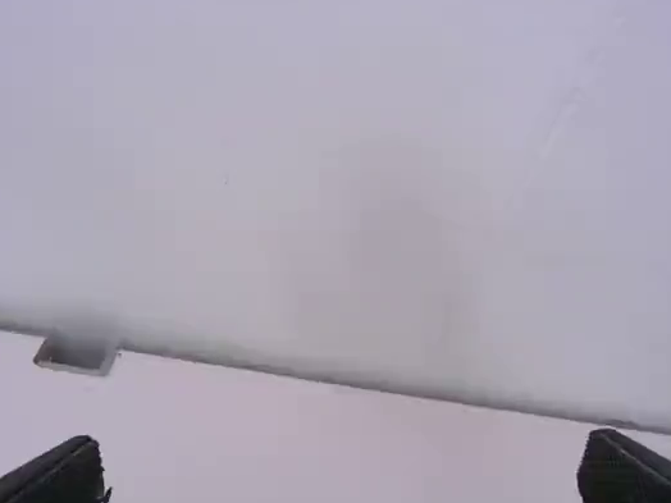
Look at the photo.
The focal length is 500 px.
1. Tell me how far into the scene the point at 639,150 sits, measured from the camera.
13.4in
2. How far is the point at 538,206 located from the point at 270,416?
11.4in
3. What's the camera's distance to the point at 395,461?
17.5in
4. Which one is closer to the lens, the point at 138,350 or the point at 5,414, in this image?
the point at 5,414
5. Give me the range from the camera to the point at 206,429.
16.9in
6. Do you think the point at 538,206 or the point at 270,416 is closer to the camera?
the point at 538,206
